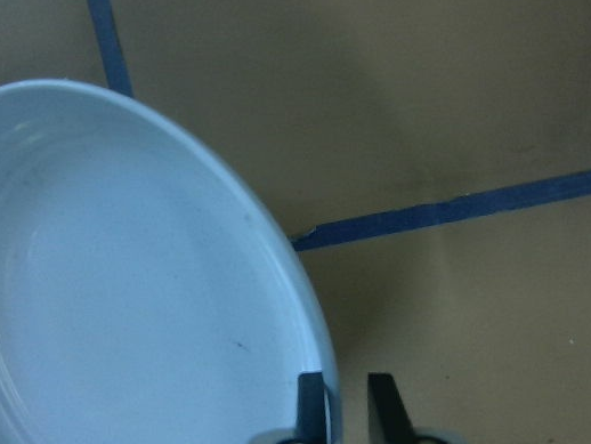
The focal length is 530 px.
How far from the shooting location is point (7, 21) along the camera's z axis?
0.233m

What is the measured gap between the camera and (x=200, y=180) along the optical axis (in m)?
0.179

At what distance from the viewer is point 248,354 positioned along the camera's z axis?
7.30 inches

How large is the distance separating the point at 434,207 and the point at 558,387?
0.311 ft

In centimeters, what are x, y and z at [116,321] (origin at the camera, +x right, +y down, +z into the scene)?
(-7.1, 4.0, 21.4)

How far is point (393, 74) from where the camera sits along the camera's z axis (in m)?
0.214

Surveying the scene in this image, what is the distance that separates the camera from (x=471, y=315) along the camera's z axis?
0.226 metres

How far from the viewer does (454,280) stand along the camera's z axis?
224 millimetres

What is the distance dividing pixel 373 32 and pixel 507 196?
86mm

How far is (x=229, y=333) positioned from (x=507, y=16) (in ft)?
0.527

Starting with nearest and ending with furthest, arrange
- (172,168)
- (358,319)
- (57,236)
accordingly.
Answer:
(172,168)
(57,236)
(358,319)

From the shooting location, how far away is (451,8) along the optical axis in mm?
207

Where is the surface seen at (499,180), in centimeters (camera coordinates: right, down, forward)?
(8.3, -1.7, 21.5)

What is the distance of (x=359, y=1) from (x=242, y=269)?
117 millimetres

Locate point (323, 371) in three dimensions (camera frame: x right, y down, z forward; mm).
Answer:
(8, 44, 158)

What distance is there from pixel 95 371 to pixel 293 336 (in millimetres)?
96

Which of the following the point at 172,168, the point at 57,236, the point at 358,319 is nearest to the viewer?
the point at 172,168

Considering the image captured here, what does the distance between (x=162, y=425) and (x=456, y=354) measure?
12.5 centimetres

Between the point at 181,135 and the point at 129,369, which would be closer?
the point at 181,135

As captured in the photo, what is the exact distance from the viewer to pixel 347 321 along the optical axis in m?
0.234

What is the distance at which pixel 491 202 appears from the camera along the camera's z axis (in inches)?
8.54

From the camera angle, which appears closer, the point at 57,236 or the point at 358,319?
the point at 57,236
